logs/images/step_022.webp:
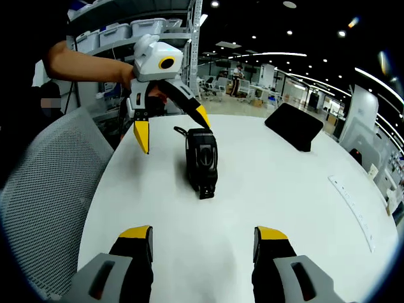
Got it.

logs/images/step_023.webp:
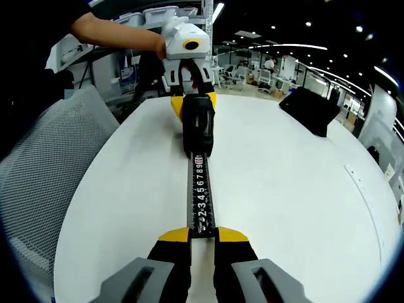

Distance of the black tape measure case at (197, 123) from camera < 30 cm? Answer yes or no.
yes
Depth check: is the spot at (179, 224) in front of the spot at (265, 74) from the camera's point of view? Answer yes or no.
yes
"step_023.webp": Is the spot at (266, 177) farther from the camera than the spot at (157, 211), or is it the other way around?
spot at (266, 177)
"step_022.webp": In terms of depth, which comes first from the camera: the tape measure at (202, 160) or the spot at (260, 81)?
tape measure at (202, 160)
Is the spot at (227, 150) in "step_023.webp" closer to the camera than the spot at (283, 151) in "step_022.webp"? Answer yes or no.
yes
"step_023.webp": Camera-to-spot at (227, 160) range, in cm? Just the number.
20.5
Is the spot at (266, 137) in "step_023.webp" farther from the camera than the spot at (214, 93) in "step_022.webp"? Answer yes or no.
no
